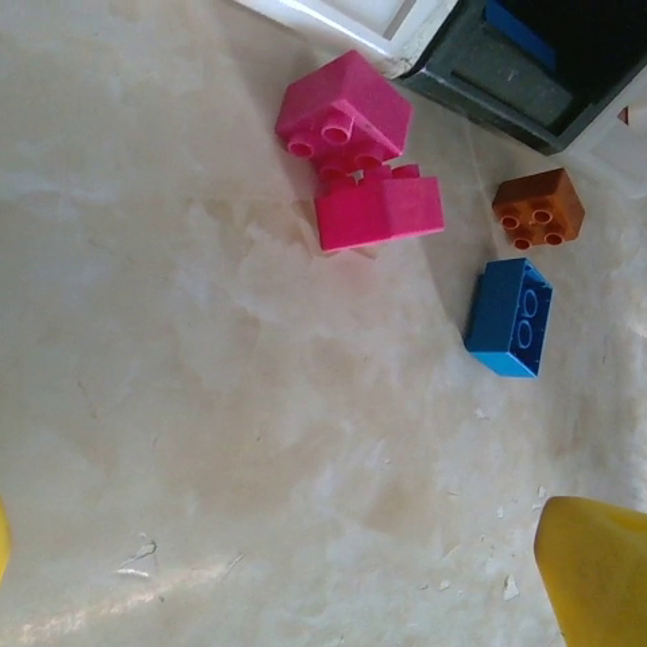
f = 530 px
<question>Turn the image a quarter turn anticlockwise: which of the bright blue brick at (508, 317) or the orange-brown brick at (539, 208) is then nearer the right-hand edge?</question>
<answer>the bright blue brick</answer>
<question>Is the orange-brown brick at (539, 208) in the direction the gripper goes when it moves left in the camera image?</question>
<answer>no</answer>
<question>Which way must the camera pan, right or left, for the bright blue brick at (508, 317) to leave the frame without ever passing the middle?</question>
<answer>left</answer>
<question>Seen from the wrist camera, if the arm fetches the orange-brown brick at (539, 208) and brings it back to the gripper's starting point, is the trip out a move to the left?</question>
<answer>no</answer>
